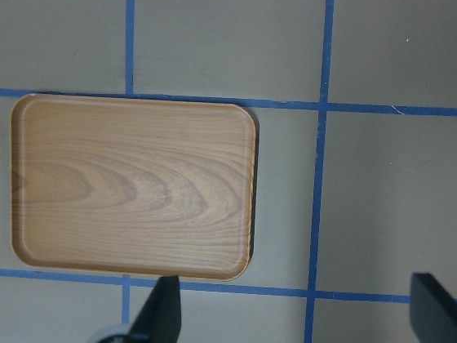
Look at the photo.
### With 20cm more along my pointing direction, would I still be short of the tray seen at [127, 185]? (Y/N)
Y

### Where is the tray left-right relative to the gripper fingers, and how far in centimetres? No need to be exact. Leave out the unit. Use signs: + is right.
-19

